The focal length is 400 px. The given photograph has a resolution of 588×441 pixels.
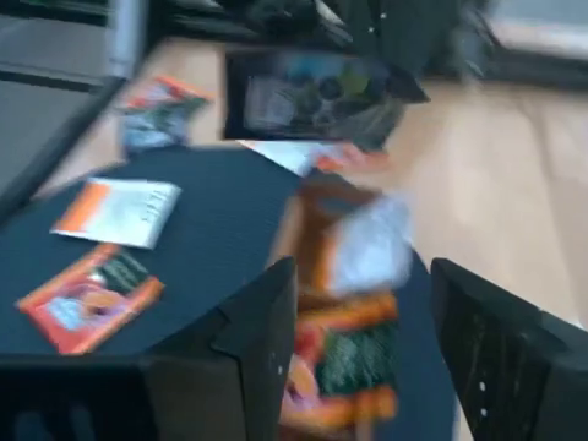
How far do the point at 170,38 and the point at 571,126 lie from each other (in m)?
0.52

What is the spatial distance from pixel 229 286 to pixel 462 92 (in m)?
0.38

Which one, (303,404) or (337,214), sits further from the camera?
(337,214)

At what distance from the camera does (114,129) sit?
1.414 ft

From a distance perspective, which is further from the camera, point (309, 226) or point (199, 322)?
point (309, 226)

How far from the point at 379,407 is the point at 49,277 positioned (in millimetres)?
261

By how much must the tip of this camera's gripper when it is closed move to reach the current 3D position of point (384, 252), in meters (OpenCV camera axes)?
(0.039, 0.003, 0.143)

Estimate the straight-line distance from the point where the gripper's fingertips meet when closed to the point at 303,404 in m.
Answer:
0.13

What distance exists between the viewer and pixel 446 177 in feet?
1.27

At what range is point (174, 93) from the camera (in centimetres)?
46.3

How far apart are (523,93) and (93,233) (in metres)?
0.51

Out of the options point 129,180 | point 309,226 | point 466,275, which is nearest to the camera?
point 466,275

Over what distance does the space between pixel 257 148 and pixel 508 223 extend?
0.825 feet

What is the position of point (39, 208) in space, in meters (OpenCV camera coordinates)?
(-0.218, -0.010, 0.357)

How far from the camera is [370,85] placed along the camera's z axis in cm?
15.3

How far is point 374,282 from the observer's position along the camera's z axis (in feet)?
0.80

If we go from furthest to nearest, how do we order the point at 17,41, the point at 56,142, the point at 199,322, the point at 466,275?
the point at 17,41 > the point at 56,142 > the point at 466,275 > the point at 199,322

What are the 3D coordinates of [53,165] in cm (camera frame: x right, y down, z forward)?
(-23.0, -5.2, 39.7)

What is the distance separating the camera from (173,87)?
47.3cm

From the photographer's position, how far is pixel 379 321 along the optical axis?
22.6 cm

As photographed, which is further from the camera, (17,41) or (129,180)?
(17,41)

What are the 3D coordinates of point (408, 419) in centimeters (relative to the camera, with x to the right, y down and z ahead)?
(7.3, 12.8, 24.9)

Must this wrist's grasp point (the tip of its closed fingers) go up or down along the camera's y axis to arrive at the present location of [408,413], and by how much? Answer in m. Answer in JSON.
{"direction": "down", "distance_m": 0.107}

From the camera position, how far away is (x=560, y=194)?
374 mm

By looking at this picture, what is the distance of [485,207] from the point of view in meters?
0.36

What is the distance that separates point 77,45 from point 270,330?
23.16 inches

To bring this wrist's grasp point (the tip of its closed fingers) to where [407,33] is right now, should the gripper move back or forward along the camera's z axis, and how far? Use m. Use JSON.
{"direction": "forward", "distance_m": 0.042}
